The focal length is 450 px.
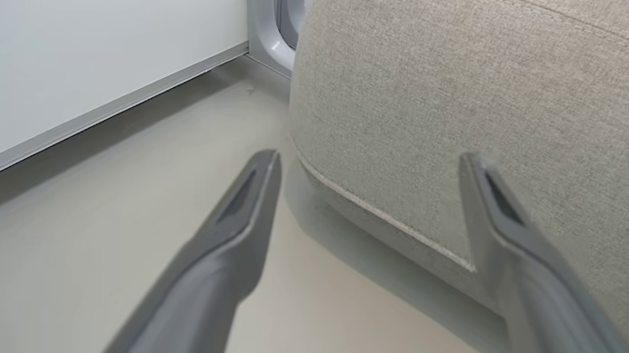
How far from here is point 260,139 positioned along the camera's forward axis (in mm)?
631

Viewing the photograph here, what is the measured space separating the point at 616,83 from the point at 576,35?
0.121 ft

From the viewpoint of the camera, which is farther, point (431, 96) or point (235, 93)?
point (235, 93)

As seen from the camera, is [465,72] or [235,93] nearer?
[465,72]

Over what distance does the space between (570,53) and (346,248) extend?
0.33m

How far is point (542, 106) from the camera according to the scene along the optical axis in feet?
0.86

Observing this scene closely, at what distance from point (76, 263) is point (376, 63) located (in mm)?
372

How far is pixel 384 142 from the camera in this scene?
34.8 cm

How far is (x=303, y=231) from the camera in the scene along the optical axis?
52.7 centimetres

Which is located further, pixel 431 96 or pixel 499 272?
pixel 431 96

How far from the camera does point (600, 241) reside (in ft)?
0.91

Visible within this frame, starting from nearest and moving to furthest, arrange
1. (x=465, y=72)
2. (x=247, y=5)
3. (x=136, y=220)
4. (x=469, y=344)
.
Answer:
(x=465, y=72) → (x=469, y=344) → (x=136, y=220) → (x=247, y=5)

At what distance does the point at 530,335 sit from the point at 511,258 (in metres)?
0.01

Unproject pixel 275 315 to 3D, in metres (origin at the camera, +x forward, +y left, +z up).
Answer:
(0.456, 0.036, -0.137)

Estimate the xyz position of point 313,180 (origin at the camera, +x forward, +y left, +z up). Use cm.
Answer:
(44.7, -0.1, -0.2)

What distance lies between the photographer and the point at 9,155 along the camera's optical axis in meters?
0.48

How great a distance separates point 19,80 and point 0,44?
0.04 metres

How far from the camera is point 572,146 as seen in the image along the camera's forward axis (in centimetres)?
25.9

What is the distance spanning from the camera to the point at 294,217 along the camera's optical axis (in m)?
0.54

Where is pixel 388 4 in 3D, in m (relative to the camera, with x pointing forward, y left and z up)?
(0.302, -0.053, 0.124)

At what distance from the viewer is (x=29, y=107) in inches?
18.40

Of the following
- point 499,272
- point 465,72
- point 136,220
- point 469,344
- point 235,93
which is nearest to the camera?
point 499,272

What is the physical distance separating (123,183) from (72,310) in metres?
0.16
